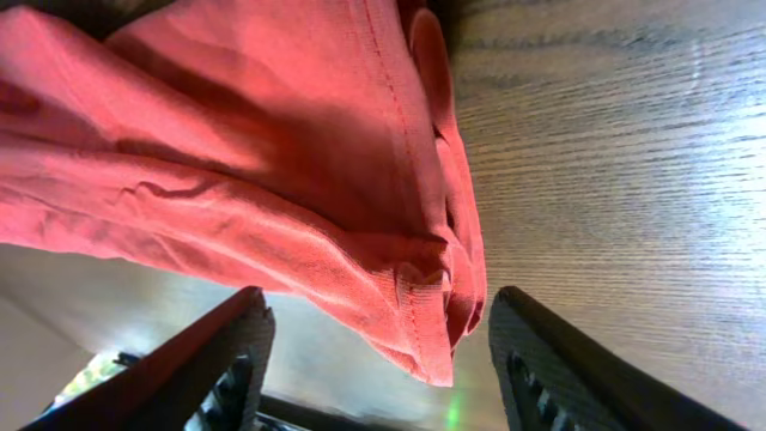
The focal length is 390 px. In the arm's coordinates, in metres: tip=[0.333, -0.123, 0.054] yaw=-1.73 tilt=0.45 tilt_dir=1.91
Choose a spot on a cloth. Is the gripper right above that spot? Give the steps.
Cloth: pixel (232, 151)
Going straight down, the gripper lands at: (434, 244)
Gap right in the picture: about -0.077 m
Gap up in the picture: about 0.019 m
Picture right, in the arm's axes = (cos(yaw), sin(yaw)) = (cos(-1.73), sin(-1.73)) = (-0.159, -0.987)
Picture up, in the arm's axes = (-sin(yaw), cos(yaw)) = (0.987, -0.159)
Move = gap right * picture right + gap up * picture up = -0.077 * (-0.159, -0.987) + 0.019 * (0.987, -0.159) = (0.031, 0.073) m
Target = tip + move = (0.333, -0.123) + (0.031, 0.073) = (0.364, -0.050) m
Length of the move = sqrt(0.031^2 + 0.073^2) = 0.079 m
Lined up (within 0.02 m)? 0.079 >= 0.02, so no
